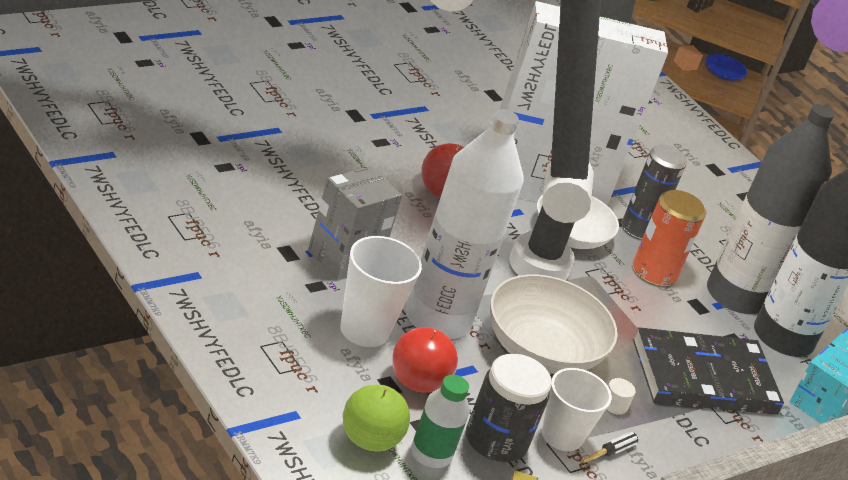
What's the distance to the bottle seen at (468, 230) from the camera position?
1.98 metres.
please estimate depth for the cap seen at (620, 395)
2.03 metres.
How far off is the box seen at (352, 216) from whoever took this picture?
2.06 metres.
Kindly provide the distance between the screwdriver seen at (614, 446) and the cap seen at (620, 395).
0.08 metres.
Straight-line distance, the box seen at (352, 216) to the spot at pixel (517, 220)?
0.34 metres.
